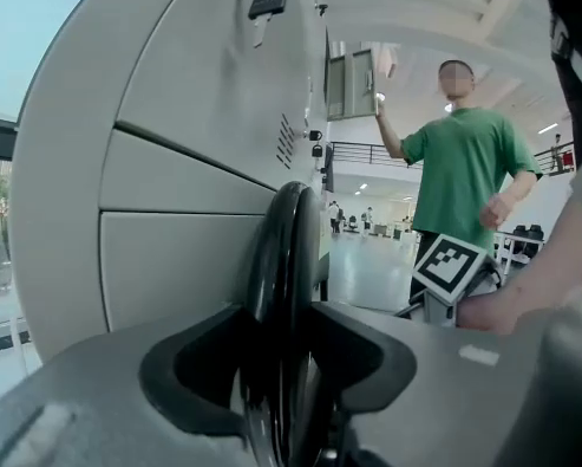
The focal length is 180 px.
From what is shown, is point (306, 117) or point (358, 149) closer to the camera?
point (306, 117)

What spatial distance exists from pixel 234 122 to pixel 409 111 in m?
8.697

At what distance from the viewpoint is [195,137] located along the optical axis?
7.7 cm

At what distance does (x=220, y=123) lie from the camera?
92 mm

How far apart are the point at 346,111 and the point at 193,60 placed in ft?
3.139

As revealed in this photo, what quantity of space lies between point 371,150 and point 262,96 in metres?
8.023

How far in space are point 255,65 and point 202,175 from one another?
112 mm

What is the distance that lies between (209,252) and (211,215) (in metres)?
0.024

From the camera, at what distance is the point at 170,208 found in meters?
0.072

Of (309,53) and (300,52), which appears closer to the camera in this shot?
(300,52)

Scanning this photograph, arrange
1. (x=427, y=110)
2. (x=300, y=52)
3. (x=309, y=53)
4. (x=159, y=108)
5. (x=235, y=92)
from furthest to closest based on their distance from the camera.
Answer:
(x=427, y=110) → (x=309, y=53) → (x=300, y=52) → (x=235, y=92) → (x=159, y=108)

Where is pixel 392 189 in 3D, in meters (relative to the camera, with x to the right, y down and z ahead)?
(4.424, -1.815, 7.145)

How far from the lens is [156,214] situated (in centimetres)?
6.5

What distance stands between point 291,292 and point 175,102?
110 millimetres

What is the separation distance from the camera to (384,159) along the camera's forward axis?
661.4 cm

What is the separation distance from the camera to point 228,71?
8.4 centimetres

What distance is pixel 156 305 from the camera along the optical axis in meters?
0.071

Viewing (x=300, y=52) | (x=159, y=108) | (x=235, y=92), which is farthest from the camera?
(x=300, y=52)

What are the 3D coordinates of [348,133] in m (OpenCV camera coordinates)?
(2.516, -4.181, 6.756)

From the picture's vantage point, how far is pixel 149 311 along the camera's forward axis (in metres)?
0.067

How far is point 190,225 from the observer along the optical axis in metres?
0.087

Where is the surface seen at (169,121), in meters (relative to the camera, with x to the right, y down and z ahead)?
(-0.053, -0.049, 0.059)

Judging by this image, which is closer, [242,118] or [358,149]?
[242,118]
